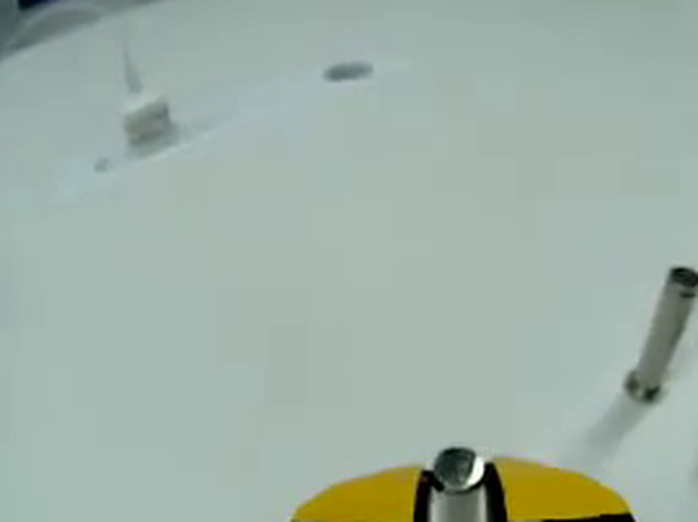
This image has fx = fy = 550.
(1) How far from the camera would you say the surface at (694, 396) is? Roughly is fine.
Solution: 172 mm
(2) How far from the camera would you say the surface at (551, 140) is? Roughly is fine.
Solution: 319 mm
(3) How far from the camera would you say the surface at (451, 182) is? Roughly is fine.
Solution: 297 mm
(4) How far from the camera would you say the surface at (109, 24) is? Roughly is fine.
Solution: 747 mm
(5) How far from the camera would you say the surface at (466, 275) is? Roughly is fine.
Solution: 242 mm
